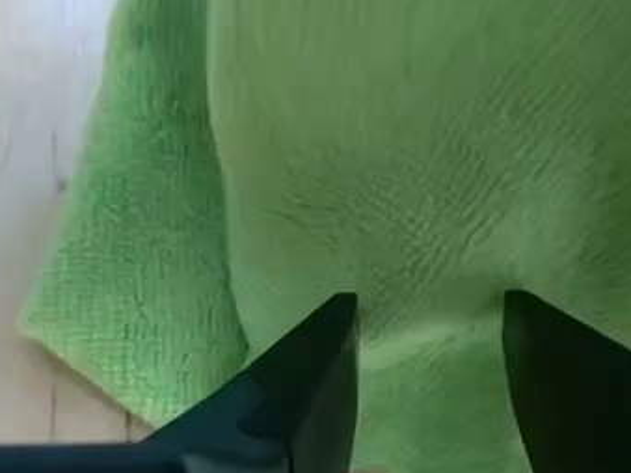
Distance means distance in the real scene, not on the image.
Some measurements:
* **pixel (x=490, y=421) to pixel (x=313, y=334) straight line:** 0.05 meters
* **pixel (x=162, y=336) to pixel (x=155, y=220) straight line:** 0.03 meters
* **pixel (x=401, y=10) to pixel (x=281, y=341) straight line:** 0.05 meters
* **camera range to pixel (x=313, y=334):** 0.09 meters
